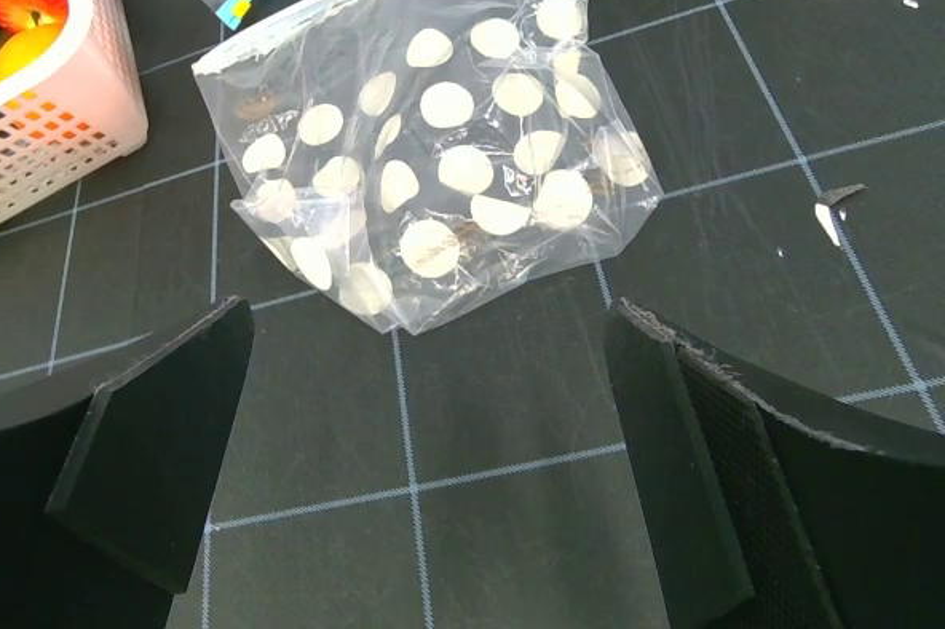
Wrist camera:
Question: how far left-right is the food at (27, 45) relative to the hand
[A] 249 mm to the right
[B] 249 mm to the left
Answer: B

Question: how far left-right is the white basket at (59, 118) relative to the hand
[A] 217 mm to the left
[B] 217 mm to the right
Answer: A

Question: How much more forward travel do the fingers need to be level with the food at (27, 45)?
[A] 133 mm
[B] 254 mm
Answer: B

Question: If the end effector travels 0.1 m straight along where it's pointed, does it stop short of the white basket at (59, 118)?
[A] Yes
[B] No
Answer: A

